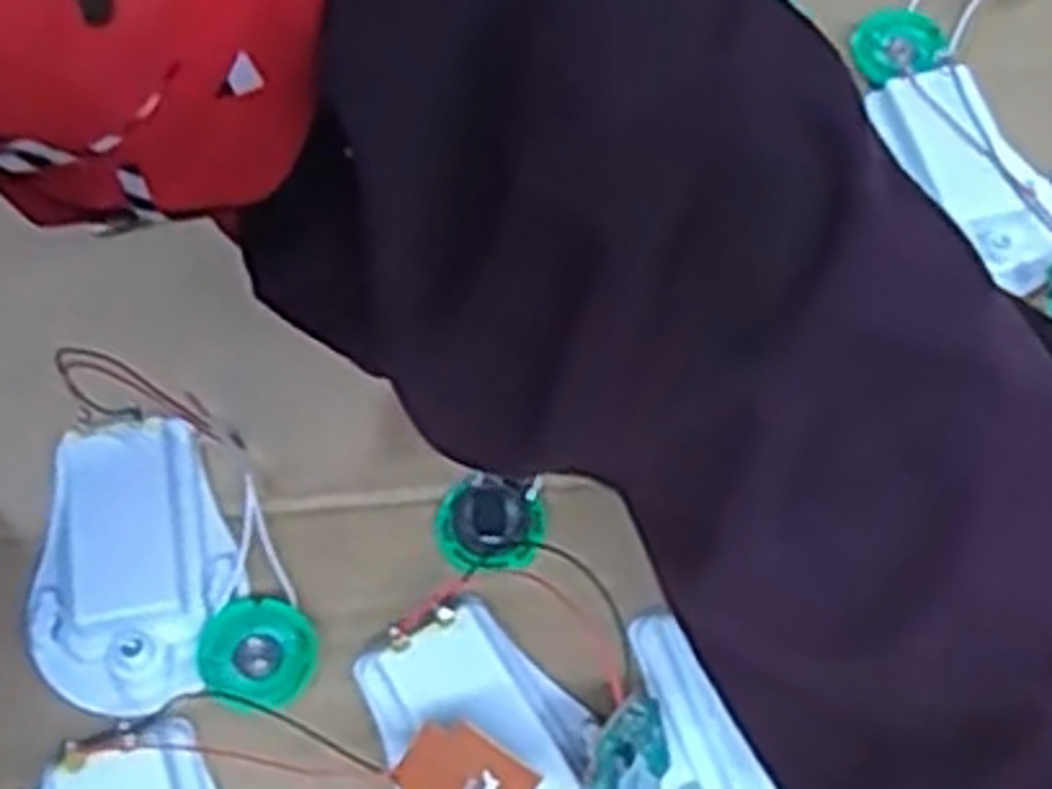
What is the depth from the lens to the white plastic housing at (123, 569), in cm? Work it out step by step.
Edges: (135, 420), (135, 721)
Actual size parallel to the image plane ≈ 7.6 cm
Size in the image = 721 − 420 = 301 px
Focal length ≈ 1450 px
Depth = focal length × actual size / size in the image = 1450 × 7.6 / 301 = 36.6 cm
